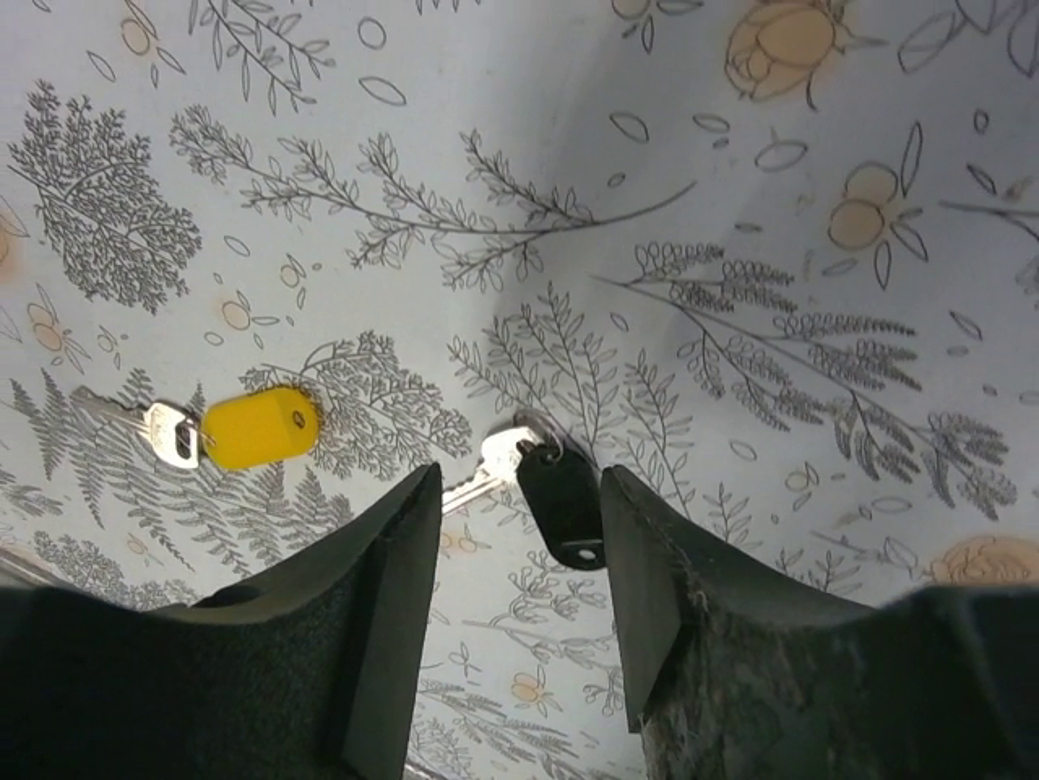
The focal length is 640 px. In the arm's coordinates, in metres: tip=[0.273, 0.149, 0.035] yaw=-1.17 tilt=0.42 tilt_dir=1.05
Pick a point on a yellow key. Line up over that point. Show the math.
Yellow key: pixel (268, 426)
Spot straight below the gripper: (552, 410)
Gap right in the image ≈ -0.090 m
Gap up in the image ≈ -0.016 m
Image right, in the arm's axes = (cos(yaw), sin(yaw)) = (cos(-1.17), sin(-1.17)) = (0.390, -0.921)
Image up, in the arm's axes = (-sin(yaw), cos(yaw)) = (0.921, 0.390)
Move = gap right * image right + gap up * image up = -0.090 * (0.390, -0.921) + (-0.016) * (0.921, 0.390) = (-0.050, 0.077) m
New position = tip + move = (0.273, 0.149) + (-0.050, 0.077) = (0.223, 0.226) m
Length of the move = sqrt((-0.050)^2 + 0.077^2) = 0.092 m
Lined up already (within 0.02 m)? 0.092 >= 0.02, so no
